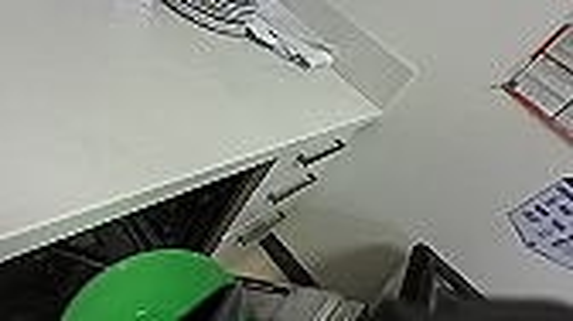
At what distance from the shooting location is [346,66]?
109.5 cm

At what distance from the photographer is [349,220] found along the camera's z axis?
1251mm

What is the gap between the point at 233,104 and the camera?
0.611 metres

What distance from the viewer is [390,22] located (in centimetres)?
98.9

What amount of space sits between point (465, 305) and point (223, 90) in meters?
0.605

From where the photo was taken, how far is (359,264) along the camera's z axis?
1279 mm

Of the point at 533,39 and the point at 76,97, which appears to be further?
the point at 533,39

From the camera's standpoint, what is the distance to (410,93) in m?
1.002

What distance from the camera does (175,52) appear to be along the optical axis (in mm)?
635

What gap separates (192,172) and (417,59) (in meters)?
0.838

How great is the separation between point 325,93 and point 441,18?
412 millimetres

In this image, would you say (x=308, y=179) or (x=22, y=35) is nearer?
(x=22, y=35)

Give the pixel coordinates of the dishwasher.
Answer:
(117, 244)

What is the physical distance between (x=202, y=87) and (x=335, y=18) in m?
0.676

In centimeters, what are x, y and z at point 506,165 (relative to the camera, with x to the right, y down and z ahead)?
(64.6, 1.5, 90.6)

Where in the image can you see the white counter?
[124,110]

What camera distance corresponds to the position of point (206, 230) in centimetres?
91.2

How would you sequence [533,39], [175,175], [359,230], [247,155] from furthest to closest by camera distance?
[359,230]
[533,39]
[247,155]
[175,175]

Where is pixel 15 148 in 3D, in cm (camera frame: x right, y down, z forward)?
(-28.4, -1.3, 32.4)

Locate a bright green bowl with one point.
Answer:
(148, 291)
